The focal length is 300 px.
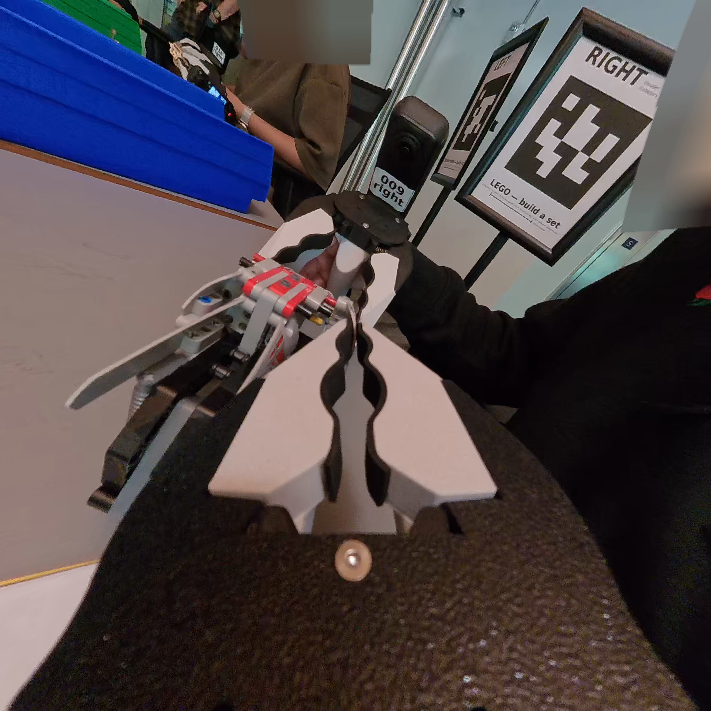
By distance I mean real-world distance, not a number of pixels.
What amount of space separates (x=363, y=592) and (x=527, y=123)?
0.755m

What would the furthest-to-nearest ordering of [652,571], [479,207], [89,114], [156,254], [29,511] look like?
[479,207] > [89,114] > [156,254] > [652,571] > [29,511]

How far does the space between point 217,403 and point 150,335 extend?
0.410 feet

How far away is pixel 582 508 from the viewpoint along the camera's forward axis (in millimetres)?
231

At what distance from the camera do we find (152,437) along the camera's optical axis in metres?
0.111

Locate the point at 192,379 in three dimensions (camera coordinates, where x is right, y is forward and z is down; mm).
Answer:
(-66, 120, 10)

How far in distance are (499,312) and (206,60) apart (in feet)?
3.111

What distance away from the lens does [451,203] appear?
2859mm

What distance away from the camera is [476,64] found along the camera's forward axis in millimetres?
2602

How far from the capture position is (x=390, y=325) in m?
1.030

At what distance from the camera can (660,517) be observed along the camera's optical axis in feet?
0.623

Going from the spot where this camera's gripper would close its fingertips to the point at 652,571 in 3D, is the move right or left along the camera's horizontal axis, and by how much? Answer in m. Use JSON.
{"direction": "right", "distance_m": 0.188}

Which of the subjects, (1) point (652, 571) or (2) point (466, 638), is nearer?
(2) point (466, 638)

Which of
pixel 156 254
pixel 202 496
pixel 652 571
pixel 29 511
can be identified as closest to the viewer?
pixel 202 496

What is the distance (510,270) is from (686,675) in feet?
9.480

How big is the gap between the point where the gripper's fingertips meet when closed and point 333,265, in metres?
0.144

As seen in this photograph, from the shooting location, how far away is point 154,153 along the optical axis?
347 mm

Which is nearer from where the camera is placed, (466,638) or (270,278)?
(466,638)

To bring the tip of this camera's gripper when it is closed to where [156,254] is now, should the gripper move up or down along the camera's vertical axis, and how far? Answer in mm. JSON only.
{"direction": "up", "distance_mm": 78}

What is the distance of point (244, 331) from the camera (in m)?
0.148

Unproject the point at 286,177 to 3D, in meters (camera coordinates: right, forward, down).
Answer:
(-0.201, 0.868, -0.516)

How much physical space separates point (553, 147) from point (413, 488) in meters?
0.717

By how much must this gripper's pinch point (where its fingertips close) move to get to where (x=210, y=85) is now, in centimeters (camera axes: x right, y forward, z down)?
(-35.1, 56.8, -63.8)

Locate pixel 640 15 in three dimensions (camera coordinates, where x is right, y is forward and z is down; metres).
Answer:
(1.802, 1.886, -2.148)

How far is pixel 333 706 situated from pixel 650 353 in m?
0.310

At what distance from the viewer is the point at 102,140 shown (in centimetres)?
31.8

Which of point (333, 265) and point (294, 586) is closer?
point (294, 586)
